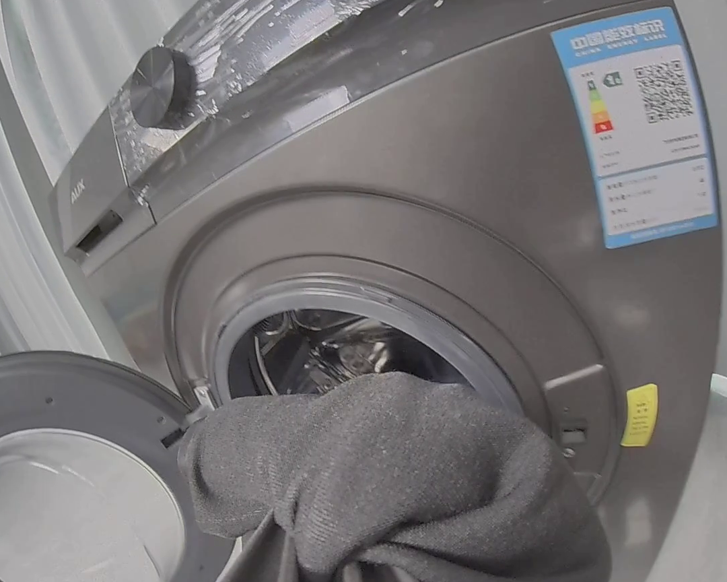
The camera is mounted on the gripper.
Question: In the actual world, the spot at (502, 267) is how far from the spot at (127, 529)? Measure in centimeters. No need to be exact. Say it as you would aloud.
Answer: Fifty-one centimetres

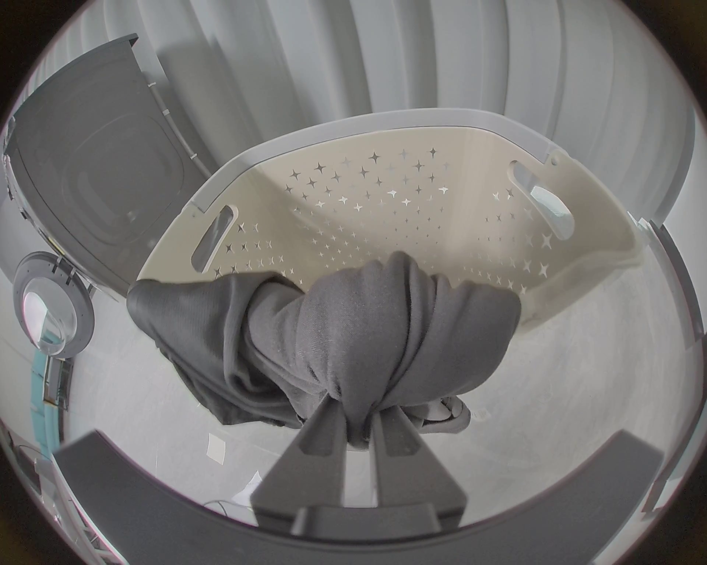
Question: In the actual world, the spot at (447, 232) is how far from the cream laundry basket at (457, 177)? Measure in centimeters. No need to be exact. Say it as you would aloud.
Answer: Eleven centimetres

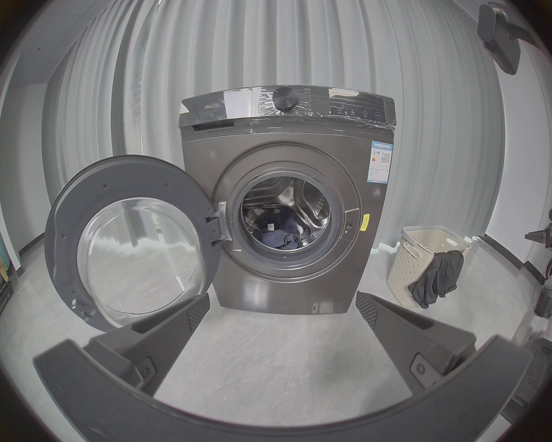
Question: In the actual world, the spot at (199, 241) is how far from the spot at (419, 223)? Measure in centimeters. No need to be exact. Say it as you would aloud.
Answer: One hundred forty-eight centimetres

